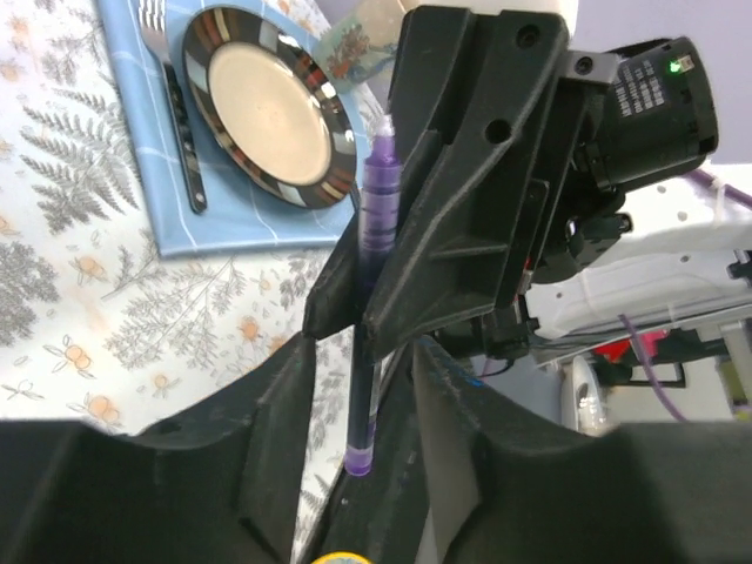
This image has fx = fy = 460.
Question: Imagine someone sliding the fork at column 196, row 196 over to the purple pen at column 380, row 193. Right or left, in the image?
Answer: right

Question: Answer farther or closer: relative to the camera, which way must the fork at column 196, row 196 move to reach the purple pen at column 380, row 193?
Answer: closer

